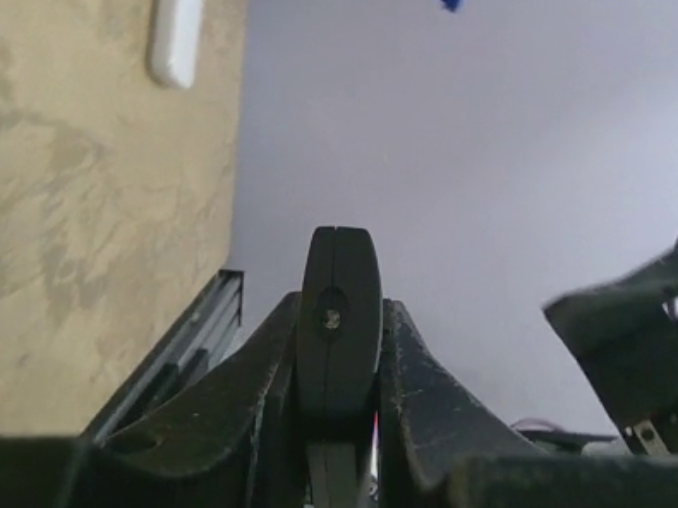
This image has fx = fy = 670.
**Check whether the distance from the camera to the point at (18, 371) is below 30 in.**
yes

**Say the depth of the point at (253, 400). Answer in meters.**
about 0.090 m

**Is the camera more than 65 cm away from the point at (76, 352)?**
no

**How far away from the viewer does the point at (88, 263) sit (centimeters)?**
about 37.4 cm

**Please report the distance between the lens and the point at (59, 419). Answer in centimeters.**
about 36.2 cm

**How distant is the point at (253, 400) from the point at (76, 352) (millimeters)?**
about 314 mm

